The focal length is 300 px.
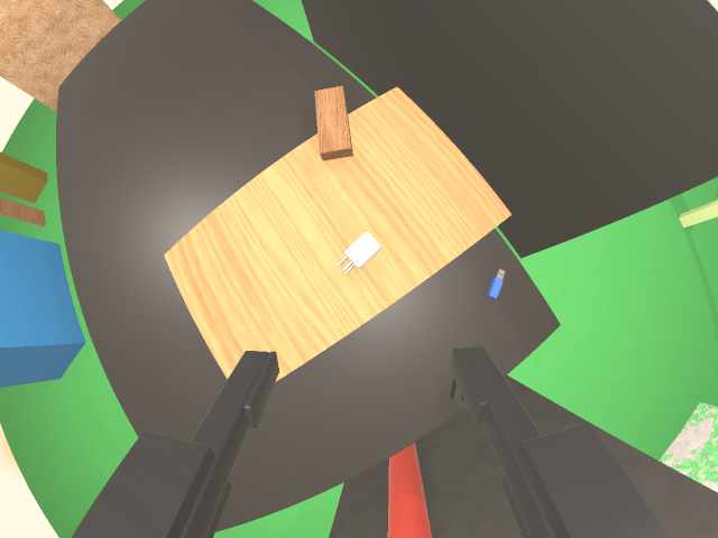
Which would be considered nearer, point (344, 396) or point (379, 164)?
point (344, 396)

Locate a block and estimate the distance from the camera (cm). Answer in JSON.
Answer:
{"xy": [332, 123], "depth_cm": 37.1}

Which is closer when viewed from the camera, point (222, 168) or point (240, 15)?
point (222, 168)

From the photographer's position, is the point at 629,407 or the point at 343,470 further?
the point at 629,407

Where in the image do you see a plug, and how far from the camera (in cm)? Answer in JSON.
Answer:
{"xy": [360, 252], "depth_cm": 34.4}

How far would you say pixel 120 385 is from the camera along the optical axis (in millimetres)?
385

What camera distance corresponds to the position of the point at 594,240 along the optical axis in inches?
39.90

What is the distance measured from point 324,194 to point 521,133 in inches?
21.87

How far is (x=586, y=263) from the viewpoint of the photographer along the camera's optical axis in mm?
1007

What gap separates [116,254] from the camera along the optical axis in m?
0.413

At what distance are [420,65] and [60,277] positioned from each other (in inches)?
86.55

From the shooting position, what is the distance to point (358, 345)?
1.173ft

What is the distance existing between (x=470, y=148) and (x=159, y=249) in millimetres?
899

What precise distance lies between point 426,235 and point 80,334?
1.930 metres

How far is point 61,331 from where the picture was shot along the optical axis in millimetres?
1049

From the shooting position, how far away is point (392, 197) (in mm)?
375

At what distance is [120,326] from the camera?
0.396m

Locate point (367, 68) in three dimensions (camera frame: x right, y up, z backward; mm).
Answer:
(35, 831, -1058)

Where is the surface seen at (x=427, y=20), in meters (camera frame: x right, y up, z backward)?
(0.176, 0.635, -0.570)
